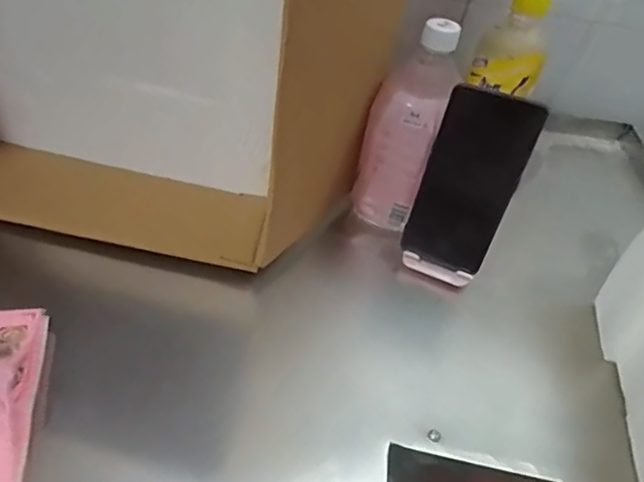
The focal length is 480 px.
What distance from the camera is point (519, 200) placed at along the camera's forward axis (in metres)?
0.61

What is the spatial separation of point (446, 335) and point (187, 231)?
0.35 m

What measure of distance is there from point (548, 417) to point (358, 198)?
27.0cm

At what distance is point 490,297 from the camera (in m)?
0.50

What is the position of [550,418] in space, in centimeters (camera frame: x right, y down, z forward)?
(20.4, 15.9, 45.2)

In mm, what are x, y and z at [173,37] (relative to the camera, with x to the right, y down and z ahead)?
(-244, -333, 775)

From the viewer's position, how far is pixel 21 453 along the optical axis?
29.1cm

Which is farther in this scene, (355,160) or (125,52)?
(125,52)

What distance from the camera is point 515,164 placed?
0.42 metres

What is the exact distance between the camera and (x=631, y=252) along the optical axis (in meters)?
0.43

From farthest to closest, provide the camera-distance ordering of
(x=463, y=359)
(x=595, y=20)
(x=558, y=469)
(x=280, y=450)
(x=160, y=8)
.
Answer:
(x=160, y=8), (x=595, y=20), (x=280, y=450), (x=463, y=359), (x=558, y=469)

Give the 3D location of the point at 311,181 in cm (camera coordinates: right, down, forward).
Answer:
(-1.0, -5.2, 42.7)

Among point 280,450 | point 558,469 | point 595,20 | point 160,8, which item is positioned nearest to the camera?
point 558,469

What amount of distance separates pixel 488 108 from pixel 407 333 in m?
0.23

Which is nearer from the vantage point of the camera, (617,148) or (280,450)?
(280,450)

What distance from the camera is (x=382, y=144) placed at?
1.509 ft

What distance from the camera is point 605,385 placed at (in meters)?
0.44

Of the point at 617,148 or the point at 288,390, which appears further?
the point at 617,148

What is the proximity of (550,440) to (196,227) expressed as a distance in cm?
45.8

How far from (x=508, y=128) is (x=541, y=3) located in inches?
5.34

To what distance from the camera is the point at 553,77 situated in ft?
2.22

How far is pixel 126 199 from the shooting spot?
1.725 feet

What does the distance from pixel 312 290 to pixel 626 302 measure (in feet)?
1.01
